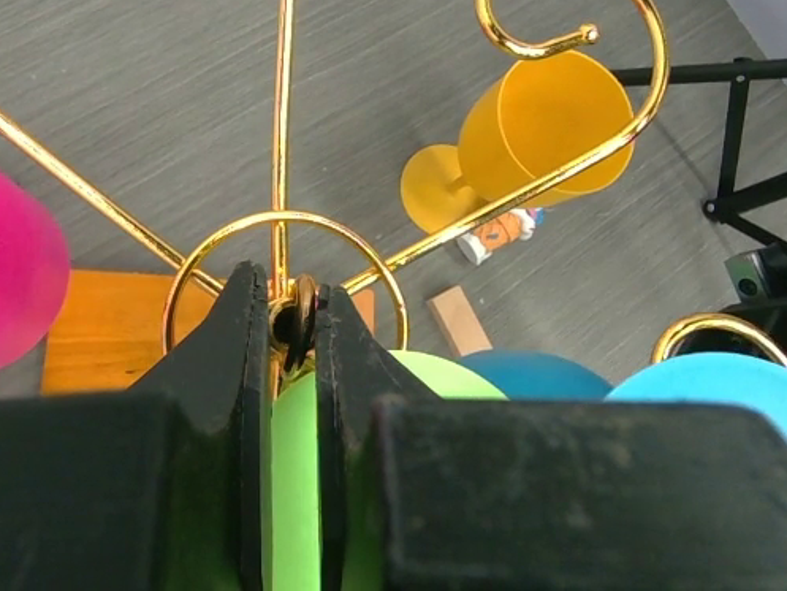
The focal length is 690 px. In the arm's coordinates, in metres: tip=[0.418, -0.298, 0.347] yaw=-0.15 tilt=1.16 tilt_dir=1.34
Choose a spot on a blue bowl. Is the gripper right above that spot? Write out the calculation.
Blue bowl: at (703, 377)
Spot straight below the gripper: (211, 373)
Gap right in the image ≈ 0.086 m
Gap up in the image ≈ -0.017 m
Image right, in the arm's axes = (cos(yaw), sin(yaw)) = (cos(-0.15), sin(-0.15)) = (0.989, -0.149)
Image up, in the arm's axes = (-sin(yaw), cos(yaw)) = (0.149, 0.989)
Move = gap right × image right + gap up × image up = 0.086 × (0.989, -0.149) + (-0.017) × (0.149, 0.989) = (0.083, -0.030) m
Target = tip + move = (0.418, -0.298) + (0.083, -0.030) = (0.501, -0.328) m
Length of the move = √(0.083² + (-0.030)²) = 0.088 m
Lined up (within 0.02 m)? 0.088 ≥ 0.02, so no
